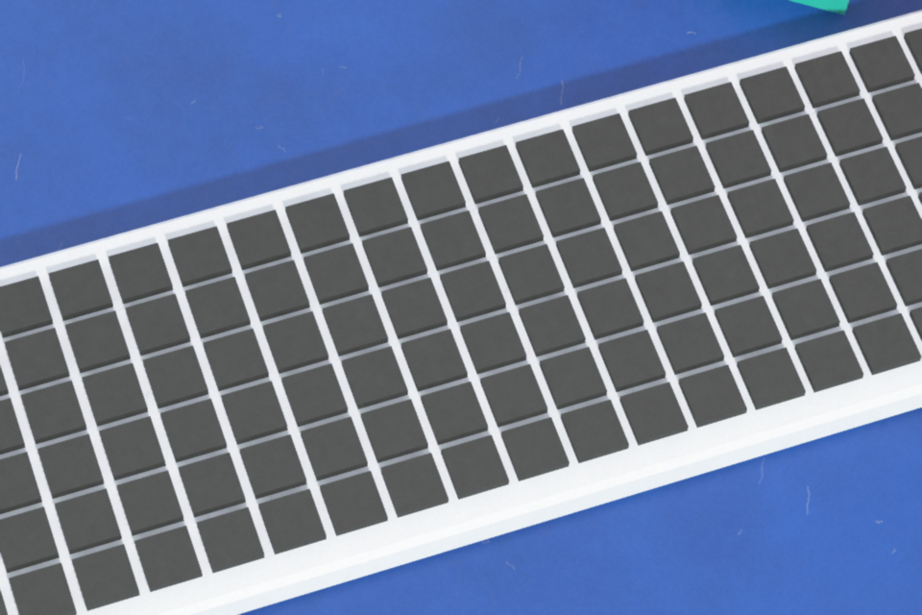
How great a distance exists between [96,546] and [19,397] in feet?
0.18

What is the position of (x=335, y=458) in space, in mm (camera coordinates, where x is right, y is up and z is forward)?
(-37, -45, 948)

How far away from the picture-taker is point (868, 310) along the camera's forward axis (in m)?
0.98

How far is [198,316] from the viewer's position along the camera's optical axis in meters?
0.97

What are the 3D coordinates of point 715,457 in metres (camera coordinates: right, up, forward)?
(0.077, -0.045, 0.958)

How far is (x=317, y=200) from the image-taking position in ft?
3.25

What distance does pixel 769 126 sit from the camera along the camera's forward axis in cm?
100.8

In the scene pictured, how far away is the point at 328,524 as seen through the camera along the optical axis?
37.04 inches

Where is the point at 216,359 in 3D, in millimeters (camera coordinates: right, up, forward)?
(-74, -16, 963)

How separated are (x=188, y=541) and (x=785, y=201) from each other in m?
0.22

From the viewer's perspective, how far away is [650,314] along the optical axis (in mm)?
976

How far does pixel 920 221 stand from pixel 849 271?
0.03 metres

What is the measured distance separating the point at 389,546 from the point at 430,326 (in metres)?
0.07

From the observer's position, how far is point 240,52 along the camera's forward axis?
1038mm

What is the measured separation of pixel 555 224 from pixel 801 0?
5.03 inches

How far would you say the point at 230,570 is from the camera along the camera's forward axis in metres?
0.93

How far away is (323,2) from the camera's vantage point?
3.438ft

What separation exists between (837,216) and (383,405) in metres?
0.16
